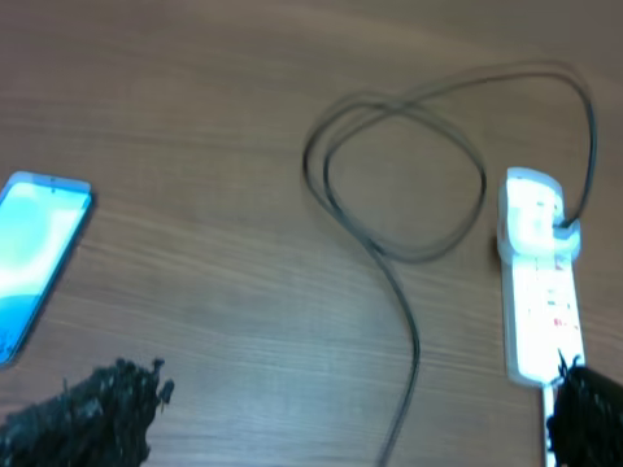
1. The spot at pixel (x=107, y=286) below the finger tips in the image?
No.
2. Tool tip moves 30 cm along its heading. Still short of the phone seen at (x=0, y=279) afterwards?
No.
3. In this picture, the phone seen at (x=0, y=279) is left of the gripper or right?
Left.
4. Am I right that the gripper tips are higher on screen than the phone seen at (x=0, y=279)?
No.
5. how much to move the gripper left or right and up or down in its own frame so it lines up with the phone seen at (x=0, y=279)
29.3 cm to the left and 10.5 cm down.
